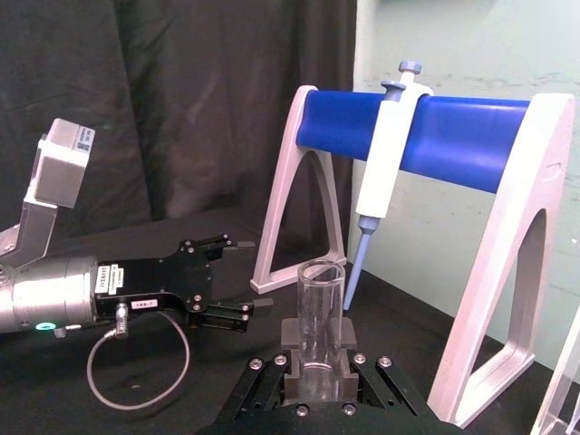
[request] is the spot at pixel [281, 249] nearer to camera compared to the spot at pixel [312, 14]
Write 1 for yes and 0 for no.
[reply] 1
[request] Let me know the depth of the spot at pixel [373, 81]. (in centimetres) Roughly is fine. Tell me briefly.
[reply] Approximately 82 centimeters.
[request] quick check: the spot at pixel [144, 186] or the spot at pixel [517, 207] closer to cam? Tell me briefly.
[reply] the spot at pixel [517, 207]
[request] In terms of depth, which comes first from the camera: the spot at pixel [310, 150] or the spot at pixel [82, 189]? Answer in a sentence.
[reply] The spot at pixel [310, 150] is closer to the camera.
[request] The spot at pixel [144, 186] from the spot at pixel [82, 189], distance? (in centimetres) Roughly is fine. Tell me briefly.
[reply] ~11 centimeters
